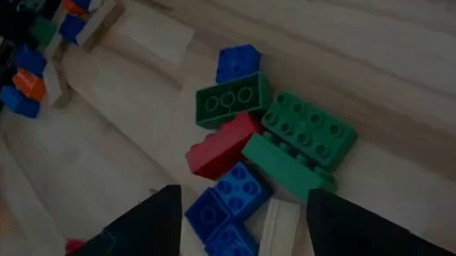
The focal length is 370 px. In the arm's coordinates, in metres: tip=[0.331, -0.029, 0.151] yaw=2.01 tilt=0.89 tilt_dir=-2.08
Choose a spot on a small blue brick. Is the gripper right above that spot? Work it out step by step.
Small blue brick: at (231, 247)
Going straight down, the gripper lands at: (378, 231)
Offset right in the picture ~ -0.098 m
Offset up in the picture ~ -0.009 m
Picture right, in the arm's axes = (cos(yaw), sin(yaw)) = (cos(2.01), sin(2.01)) = (-0.425, 0.905)
Picture up, in the arm's axes = (-sin(yaw), cos(yaw)) = (-0.905, -0.425)
Move = offset right * picture right + offset up * picture up = -0.098 * (-0.425, 0.905) + (-0.009) * (-0.905, -0.425) = (0.050, -0.085) m
New position = tip + move = (0.331, -0.029) + (0.050, -0.085) = (0.381, -0.114) m
Length of the move = sqrt(0.050**2 + (-0.085)**2) = 0.099 m
Lined up (within 0.02 m)? 0.099 >= 0.02, so no
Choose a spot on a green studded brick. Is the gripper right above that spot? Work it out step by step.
Green studded brick: at (241, 95)
Going straight down, the gripper lands at: (378, 231)
Offset right in the picture ~ -0.086 m
Offset up in the picture ~ 0.111 m
Picture right, in the arm's axes = (cos(yaw), sin(yaw)) = (cos(2.01), sin(2.01)) = (-0.425, 0.905)
Picture up, in the arm's axes = (-sin(yaw), cos(yaw)) = (-0.905, -0.425)
Move = offset right * picture right + offset up * picture up = -0.086 * (-0.425, 0.905) + 0.111 * (-0.905, -0.425) = (-0.064, -0.125) m
New position = tip + move = (0.331, -0.029) + (-0.064, -0.125) = (0.267, -0.154) m
Length of the move = sqrt((-0.064)**2 + (-0.125)**2) = 0.140 m
Lined up (within 0.02 m)? 0.140 >= 0.02, so no
